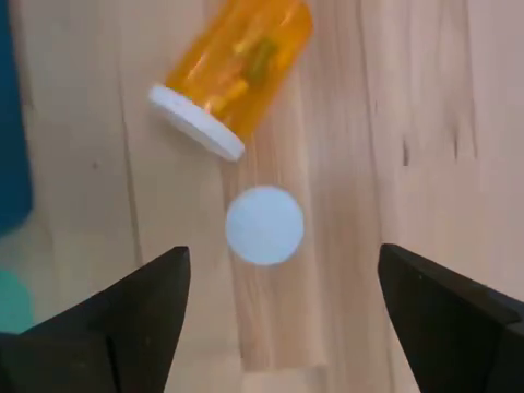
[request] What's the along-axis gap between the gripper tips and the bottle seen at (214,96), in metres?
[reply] 0.045 metres.
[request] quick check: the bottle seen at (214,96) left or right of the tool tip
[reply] Easy: left.
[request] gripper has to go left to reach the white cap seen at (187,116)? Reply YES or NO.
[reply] YES
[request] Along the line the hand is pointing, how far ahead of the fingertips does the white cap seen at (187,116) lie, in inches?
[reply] That'd be 1.4 inches.
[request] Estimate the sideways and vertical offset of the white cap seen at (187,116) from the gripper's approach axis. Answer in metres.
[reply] Go 0.033 metres to the left and 0.038 metres up.
